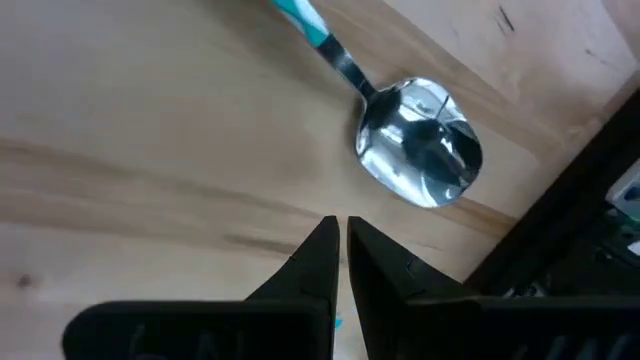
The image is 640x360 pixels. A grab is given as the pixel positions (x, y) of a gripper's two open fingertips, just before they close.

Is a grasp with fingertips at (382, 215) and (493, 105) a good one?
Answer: Yes

